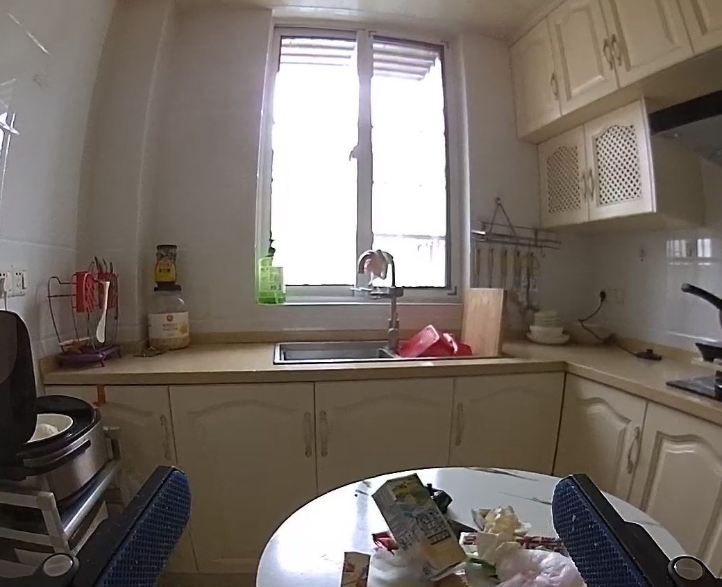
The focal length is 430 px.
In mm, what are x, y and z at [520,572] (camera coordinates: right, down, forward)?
(180, 310, 406)

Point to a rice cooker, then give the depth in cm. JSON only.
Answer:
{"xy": [15, 400], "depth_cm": 63.1}

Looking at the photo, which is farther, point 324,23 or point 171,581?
point 324,23

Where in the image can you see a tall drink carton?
[421,525]

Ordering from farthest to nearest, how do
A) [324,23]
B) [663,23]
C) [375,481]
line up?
1. [324,23]
2. [663,23]
3. [375,481]

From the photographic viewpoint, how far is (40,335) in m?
1.133

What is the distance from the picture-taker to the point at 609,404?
1.203 metres

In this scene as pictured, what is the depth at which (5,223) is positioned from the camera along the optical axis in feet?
3.124

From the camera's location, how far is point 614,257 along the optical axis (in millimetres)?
1971

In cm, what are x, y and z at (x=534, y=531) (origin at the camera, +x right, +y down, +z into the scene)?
(23.2, 31.1, 49.8)

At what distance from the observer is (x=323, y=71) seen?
79.89 inches

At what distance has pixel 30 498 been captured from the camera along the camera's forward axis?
627 millimetres

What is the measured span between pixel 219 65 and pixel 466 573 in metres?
2.092

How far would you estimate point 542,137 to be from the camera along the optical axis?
1.971 m

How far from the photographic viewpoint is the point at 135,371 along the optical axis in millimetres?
1183

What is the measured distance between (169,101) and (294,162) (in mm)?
662

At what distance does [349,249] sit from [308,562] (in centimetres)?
165.0

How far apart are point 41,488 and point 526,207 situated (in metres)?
2.190

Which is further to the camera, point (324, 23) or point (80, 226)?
point (324, 23)

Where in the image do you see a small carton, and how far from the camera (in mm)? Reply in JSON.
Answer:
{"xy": [355, 572], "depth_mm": 410}
